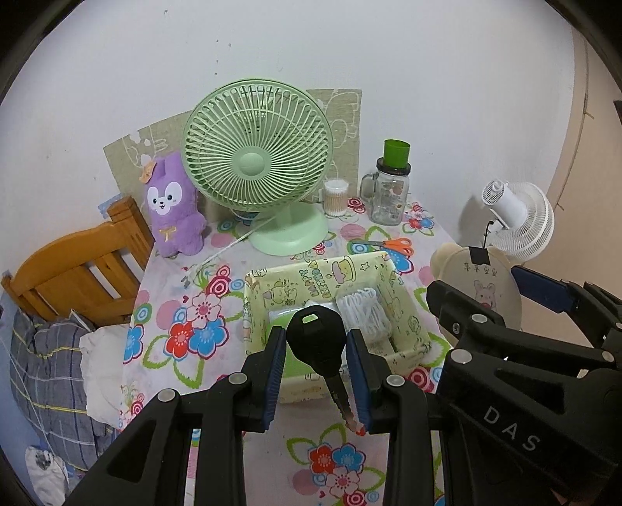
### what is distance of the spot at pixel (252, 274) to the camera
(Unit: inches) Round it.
12

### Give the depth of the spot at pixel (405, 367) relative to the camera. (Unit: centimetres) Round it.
25

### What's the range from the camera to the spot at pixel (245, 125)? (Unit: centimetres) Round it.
24

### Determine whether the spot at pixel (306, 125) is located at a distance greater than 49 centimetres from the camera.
No

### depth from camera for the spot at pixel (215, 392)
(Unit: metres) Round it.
0.07

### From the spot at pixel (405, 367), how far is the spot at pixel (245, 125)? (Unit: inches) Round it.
13

